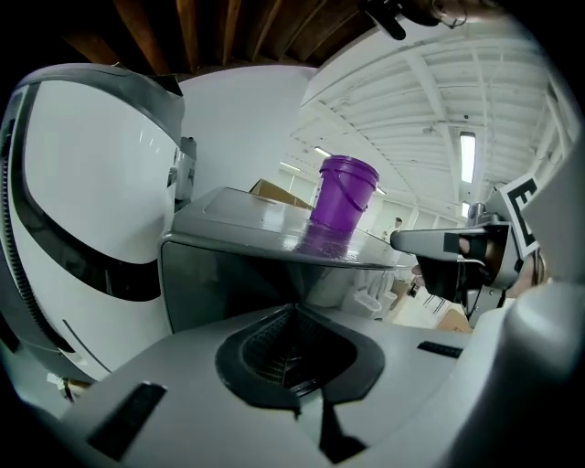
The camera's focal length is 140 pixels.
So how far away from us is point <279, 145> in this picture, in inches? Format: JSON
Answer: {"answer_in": 52.8}
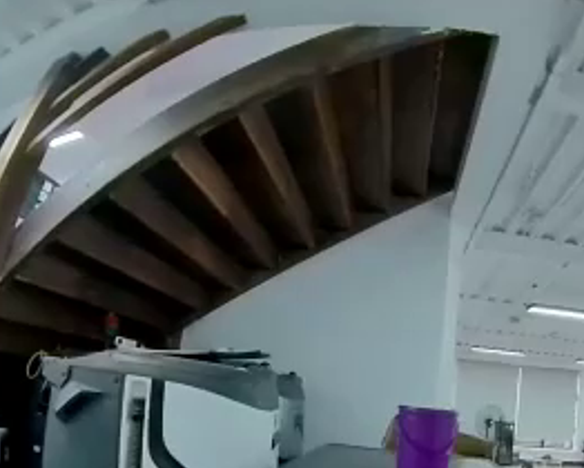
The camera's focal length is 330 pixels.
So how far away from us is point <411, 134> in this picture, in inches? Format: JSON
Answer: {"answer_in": 70.6}
